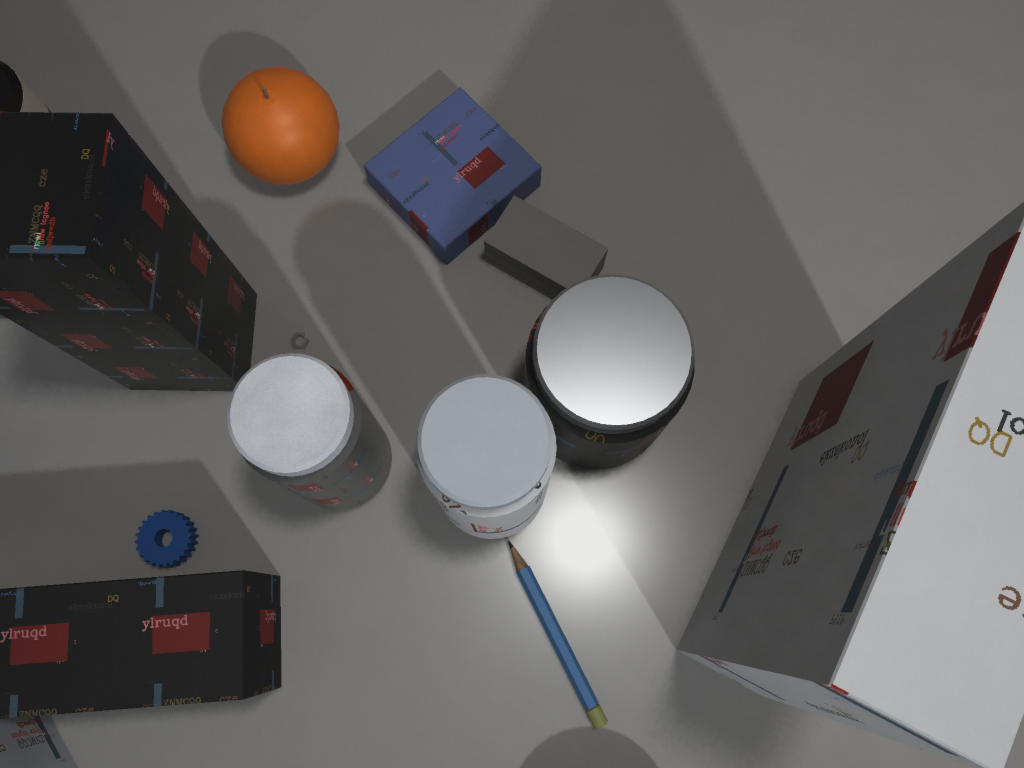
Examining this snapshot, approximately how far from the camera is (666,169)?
0.604 metres

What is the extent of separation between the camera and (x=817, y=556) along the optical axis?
349 mm

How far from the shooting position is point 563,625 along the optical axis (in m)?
0.531

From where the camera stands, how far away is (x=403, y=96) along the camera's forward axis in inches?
24.31

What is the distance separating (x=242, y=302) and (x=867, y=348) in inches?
14.08

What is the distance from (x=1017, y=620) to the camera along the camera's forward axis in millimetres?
277

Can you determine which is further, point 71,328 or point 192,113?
point 192,113

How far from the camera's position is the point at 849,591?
0.970 ft

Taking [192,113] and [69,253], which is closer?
[69,253]

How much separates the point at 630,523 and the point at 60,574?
344 mm

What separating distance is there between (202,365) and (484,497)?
204 millimetres

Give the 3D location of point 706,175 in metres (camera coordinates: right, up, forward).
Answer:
(0.130, 0.140, 0.603)

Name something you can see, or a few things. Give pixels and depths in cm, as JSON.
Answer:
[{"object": "jar", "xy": [487, 454], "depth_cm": 40.2}, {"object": "gear", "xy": [155, 536], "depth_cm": 53.3}]

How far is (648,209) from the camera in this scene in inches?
23.50

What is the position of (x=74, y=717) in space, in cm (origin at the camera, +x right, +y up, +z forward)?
(-25.2, -19.2, 51.9)

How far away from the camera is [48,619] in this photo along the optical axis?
0.457 m

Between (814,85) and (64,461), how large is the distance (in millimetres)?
551

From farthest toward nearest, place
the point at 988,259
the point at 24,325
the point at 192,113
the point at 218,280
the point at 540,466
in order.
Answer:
1. the point at 192,113
2. the point at 218,280
3. the point at 24,325
4. the point at 540,466
5. the point at 988,259
